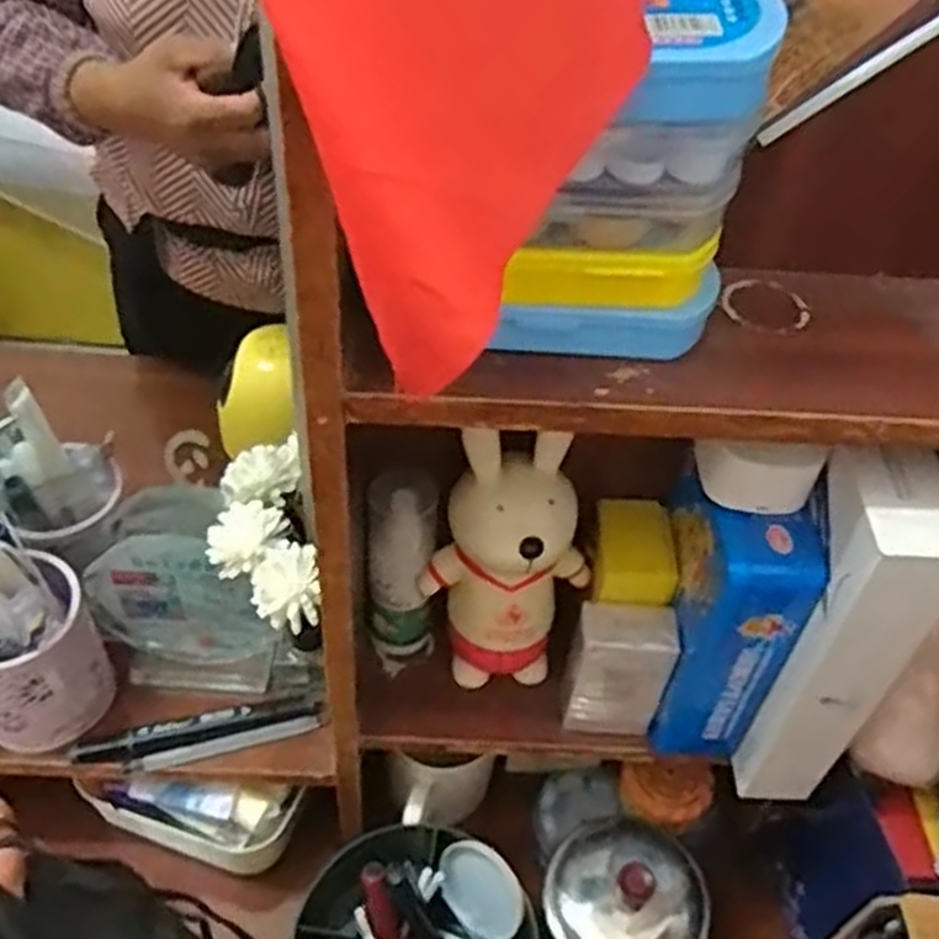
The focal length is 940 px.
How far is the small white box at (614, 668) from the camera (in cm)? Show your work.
Edges: (620, 604), (621, 735)
Actual span ≈ 7.7 cm
Span in the image = √((621 − 620)² + (735 − 604)²) = 131 px
Depth = focal length × actual span / span in the image = 940 × 7.7 / 131 = 55.3 cm
